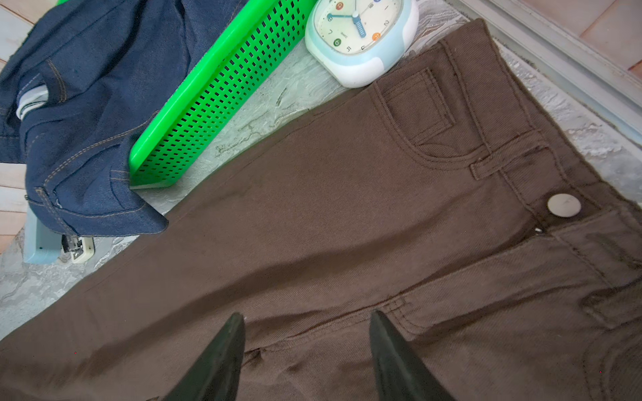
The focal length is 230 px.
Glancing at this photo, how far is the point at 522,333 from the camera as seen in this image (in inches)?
6.16

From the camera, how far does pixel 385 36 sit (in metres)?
0.200

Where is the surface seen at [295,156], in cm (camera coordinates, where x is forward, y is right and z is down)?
(24.3, -1.1, -4.1)

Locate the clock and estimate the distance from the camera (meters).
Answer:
(361, 37), 0.214 meters

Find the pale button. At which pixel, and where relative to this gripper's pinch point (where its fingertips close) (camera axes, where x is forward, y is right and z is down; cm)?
(564, 206), offset (6.8, 18.8, -4.4)

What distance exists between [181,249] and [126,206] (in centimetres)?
10.3

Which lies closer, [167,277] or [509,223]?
[509,223]

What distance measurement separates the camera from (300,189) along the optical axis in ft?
0.783

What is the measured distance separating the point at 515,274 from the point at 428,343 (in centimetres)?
8.2

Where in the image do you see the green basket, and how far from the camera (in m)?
(208, 97), 0.229 m

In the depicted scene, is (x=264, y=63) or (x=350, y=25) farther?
(x=264, y=63)

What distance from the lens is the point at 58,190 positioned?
217 millimetres

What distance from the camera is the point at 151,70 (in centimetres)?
29.3

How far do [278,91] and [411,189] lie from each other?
0.188 metres

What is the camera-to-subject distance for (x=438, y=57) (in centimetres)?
20.3

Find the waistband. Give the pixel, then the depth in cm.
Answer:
[517,111], 18.2 cm

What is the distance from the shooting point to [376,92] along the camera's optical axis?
8.39 inches

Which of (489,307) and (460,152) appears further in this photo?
(460,152)

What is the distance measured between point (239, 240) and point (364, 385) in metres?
0.182

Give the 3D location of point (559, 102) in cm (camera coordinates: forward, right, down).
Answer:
(18.3, 20.7, -7.2)

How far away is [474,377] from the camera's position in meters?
0.162
